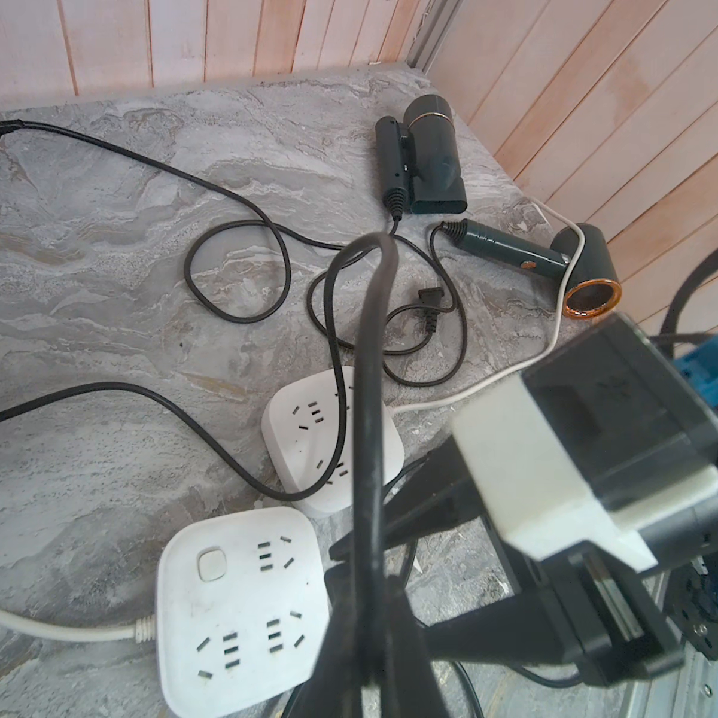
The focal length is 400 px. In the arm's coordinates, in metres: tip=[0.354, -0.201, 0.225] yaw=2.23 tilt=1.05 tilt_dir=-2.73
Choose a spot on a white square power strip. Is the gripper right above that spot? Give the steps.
White square power strip: pixel (244, 604)
Where the gripper would land: (249, 610)
Error right in the image ≈ -0.003 m
Error up in the image ≈ 0.003 m
Image right, in the arm's axes = (cos(yaw), sin(yaw)) = (cos(2.23), sin(2.23)) = (-0.612, 0.790)
Image up, in the arm's axes = (-sin(yaw), cos(yaw)) = (-0.790, -0.612)
Move = error right × image right + error up × image up = -0.003 × (-0.612, 0.790) + 0.003 × (-0.790, -0.612) = (-0.001, -0.004) m
Target = tip + move = (0.354, -0.201) + (-0.001, -0.004) = (0.353, -0.205) m
Distance to move = √((-0.001)² + (-0.004)²) = 0.004 m
Lined up (within 0.02 m)? 0.004 < 0.02, so yes
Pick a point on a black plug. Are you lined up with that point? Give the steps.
Black plug: pixel (431, 295)
Where the gripper would land: (249, 610)
Error right in the image ≈ 0.155 m
Error up in the image ≈ 0.283 m
Image right, in the arm's axes = (cos(yaw), sin(yaw)) = (cos(2.23), sin(2.23)) = (-0.612, 0.790)
Image up, in the arm's axes = (-sin(yaw), cos(yaw)) = (-0.790, -0.612)
Move = error right × image right + error up × image up = 0.155 × (-0.612, 0.790) + 0.283 × (-0.790, -0.612) = (-0.318, -0.051) m
Target = tip + move = (0.354, -0.201) + (-0.318, -0.051) = (0.036, -0.252) m
Distance to move = √((-0.318)² + (-0.051)²) = 0.322 m
Lined up (within 0.02 m)? 0.322 ≥ 0.02, so no
